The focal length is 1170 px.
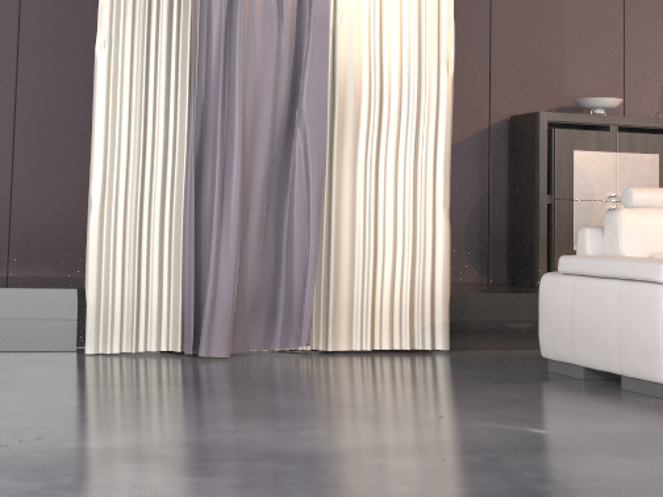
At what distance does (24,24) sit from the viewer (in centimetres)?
647

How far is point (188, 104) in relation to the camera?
563 centimetres

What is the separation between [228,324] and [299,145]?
943 mm

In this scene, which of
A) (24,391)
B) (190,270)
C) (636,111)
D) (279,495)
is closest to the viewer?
(279,495)

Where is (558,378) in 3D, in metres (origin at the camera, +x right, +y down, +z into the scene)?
(0.99, 0.56, 5.27)

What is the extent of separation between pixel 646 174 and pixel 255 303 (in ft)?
9.91

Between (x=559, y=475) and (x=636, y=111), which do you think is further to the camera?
(x=636, y=111)

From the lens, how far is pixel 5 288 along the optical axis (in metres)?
5.51

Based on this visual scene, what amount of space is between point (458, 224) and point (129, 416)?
3.97 m

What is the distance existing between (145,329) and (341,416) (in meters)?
1.85

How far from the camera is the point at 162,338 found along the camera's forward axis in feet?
18.5

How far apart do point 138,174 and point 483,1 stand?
2.99 meters

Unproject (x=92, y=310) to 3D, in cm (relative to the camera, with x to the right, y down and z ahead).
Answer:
(-113, 30, 551)

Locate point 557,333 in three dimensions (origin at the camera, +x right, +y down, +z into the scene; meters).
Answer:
(1.00, 0.37, 5.36)

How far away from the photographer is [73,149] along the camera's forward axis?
6593mm

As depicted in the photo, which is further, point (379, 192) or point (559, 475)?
point (379, 192)

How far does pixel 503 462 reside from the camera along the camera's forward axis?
333 cm

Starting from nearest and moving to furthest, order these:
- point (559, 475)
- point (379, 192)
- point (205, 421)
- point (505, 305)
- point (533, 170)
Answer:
point (559, 475) < point (205, 421) < point (379, 192) < point (505, 305) < point (533, 170)

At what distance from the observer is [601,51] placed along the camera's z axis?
25.6 feet

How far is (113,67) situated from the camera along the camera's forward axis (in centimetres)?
553

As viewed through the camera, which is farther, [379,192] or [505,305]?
[505,305]

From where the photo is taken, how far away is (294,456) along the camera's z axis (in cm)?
328

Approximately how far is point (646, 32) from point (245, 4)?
138 inches
